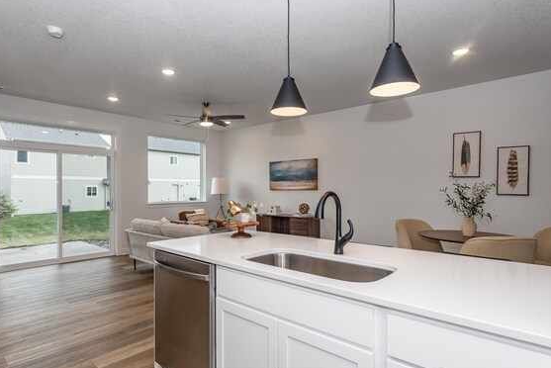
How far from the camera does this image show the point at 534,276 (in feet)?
4.49

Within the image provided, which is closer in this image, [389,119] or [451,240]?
[451,240]

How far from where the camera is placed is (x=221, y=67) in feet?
12.2

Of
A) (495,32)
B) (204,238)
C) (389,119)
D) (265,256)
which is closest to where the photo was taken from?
(265,256)

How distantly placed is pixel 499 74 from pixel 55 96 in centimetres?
628

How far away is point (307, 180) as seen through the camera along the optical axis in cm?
628

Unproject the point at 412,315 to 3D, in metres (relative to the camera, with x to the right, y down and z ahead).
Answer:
(0.46, 0.44, 1.06)

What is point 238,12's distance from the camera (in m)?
2.58

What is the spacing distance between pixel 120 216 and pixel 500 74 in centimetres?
646

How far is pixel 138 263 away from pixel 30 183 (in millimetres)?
2179

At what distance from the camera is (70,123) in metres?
5.34

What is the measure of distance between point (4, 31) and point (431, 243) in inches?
198

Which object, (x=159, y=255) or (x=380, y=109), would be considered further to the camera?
(x=380, y=109)

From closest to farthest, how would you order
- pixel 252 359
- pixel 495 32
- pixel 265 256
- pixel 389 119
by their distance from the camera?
1. pixel 252 359
2. pixel 265 256
3. pixel 495 32
4. pixel 389 119

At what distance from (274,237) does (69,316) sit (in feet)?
7.77

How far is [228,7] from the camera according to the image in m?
2.51

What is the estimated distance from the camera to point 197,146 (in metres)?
7.60

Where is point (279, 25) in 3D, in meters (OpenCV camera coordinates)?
(0.03, -1.41, 2.79)

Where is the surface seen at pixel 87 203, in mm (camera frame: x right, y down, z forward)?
(-3473, 359, 5604)

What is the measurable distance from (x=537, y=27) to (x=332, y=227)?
13.1ft

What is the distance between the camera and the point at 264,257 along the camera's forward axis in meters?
1.96

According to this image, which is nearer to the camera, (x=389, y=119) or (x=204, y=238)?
(x=204, y=238)

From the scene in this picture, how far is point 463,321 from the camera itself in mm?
940
